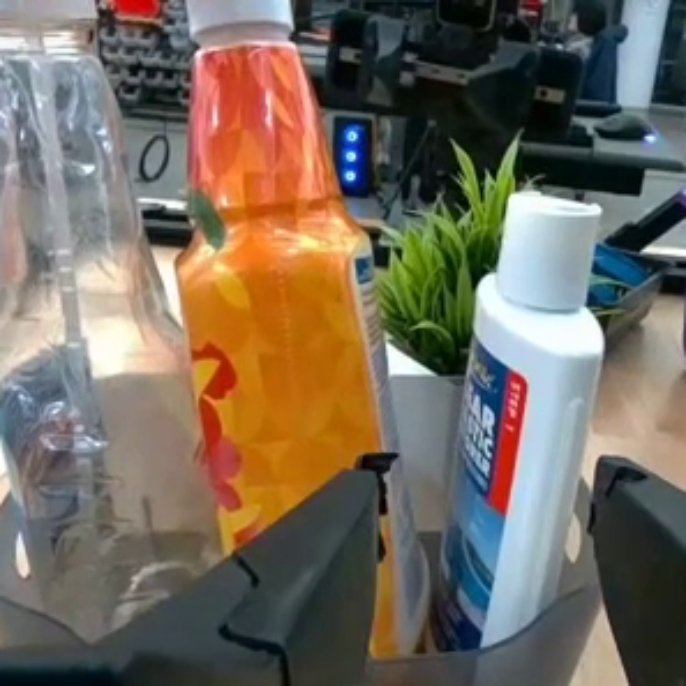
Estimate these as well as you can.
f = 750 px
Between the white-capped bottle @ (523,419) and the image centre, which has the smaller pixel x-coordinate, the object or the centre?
The centre.
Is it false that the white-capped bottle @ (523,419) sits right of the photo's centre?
No.
